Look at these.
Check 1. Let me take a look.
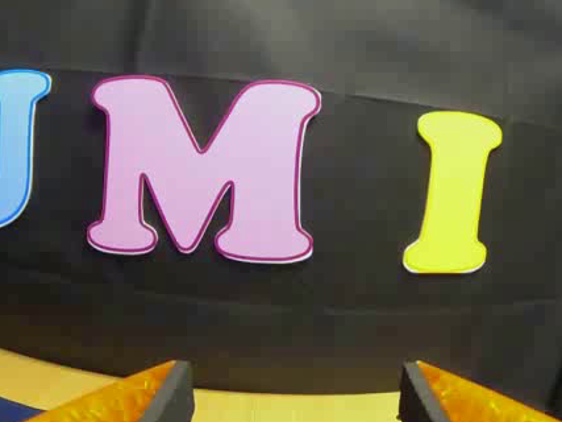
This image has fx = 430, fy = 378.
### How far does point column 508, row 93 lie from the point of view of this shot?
It's 25.0 inches away.

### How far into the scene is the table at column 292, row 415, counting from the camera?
Roughly 24.6 inches.

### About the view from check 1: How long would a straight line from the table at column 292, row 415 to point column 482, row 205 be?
I'd say 20.1 inches.

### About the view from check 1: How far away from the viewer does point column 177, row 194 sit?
Somewhere near 24.1 inches.

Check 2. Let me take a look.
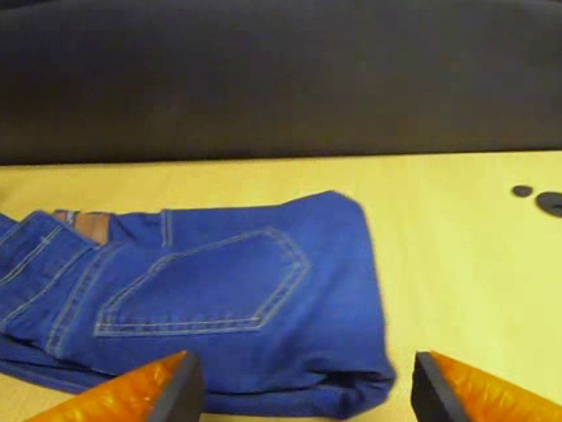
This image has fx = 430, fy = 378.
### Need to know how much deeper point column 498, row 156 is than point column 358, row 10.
Roughly 4.0 inches.

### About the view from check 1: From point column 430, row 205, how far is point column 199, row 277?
Looks like 15.3 inches.

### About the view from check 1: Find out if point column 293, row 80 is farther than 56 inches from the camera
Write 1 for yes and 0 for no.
0

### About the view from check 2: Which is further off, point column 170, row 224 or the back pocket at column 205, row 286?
It's point column 170, row 224.

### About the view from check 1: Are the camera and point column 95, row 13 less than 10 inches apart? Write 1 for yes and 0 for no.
0

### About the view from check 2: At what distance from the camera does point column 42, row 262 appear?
11.6 inches or so.

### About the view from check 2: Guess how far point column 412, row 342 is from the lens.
I'd say 10.4 inches.

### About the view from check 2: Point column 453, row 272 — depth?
That's 12.6 inches.

